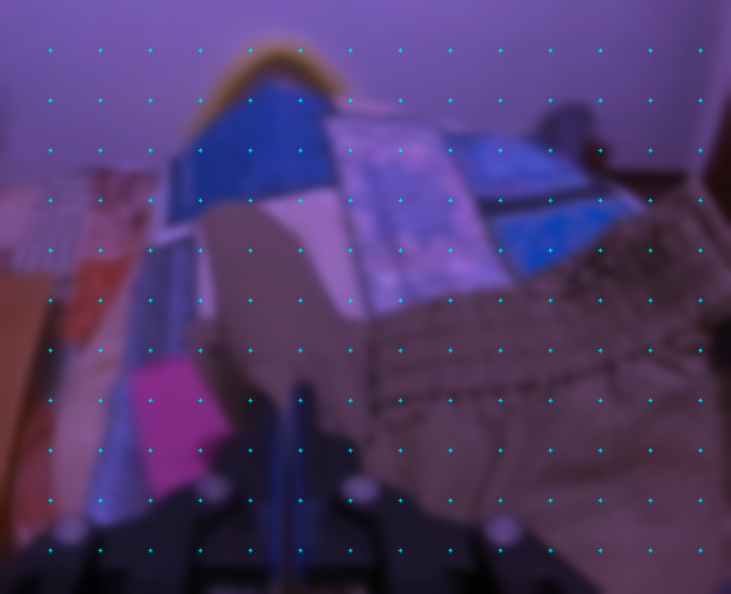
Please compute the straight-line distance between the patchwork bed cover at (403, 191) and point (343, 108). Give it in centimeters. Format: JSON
{"estimate_cm": 17.3}
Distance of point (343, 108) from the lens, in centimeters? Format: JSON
{"estimate_cm": 59.8}
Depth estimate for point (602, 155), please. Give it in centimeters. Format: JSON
{"estimate_cm": 91.2}
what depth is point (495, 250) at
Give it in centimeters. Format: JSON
{"estimate_cm": 51.1}
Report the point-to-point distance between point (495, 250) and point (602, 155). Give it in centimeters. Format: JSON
{"estimate_cm": 62.7}
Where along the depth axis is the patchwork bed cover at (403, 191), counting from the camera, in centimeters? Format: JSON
{"estimate_cm": 52.4}
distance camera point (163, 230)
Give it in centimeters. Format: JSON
{"estimate_cm": 49.1}
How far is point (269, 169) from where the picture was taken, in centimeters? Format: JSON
{"estimate_cm": 52.0}
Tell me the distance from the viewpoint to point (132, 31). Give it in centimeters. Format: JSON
{"estimate_cm": 97.7}
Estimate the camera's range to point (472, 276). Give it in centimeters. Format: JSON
{"estimate_cm": 47.6}
